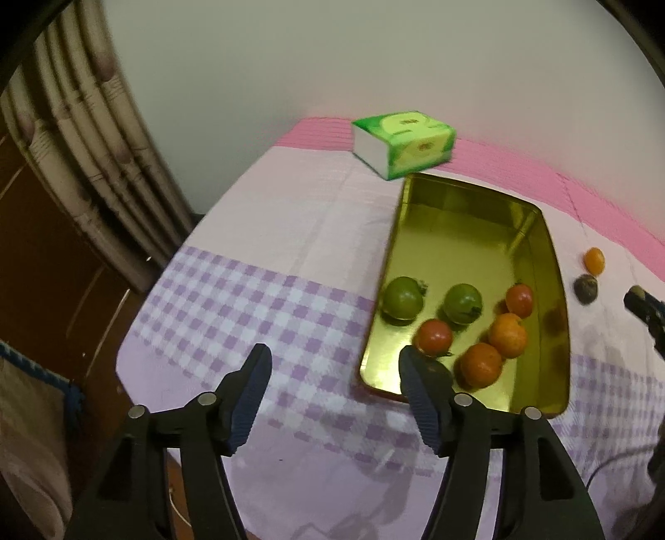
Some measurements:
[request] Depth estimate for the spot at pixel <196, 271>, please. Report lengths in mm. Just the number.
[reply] 274
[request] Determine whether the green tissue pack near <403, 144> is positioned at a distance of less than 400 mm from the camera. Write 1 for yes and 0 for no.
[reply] 1
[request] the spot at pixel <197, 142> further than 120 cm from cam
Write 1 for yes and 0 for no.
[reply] 0
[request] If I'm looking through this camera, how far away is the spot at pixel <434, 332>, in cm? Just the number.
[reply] 18.4
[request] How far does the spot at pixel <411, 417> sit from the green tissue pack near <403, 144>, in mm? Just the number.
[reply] 306
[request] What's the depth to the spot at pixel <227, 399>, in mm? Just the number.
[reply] 73
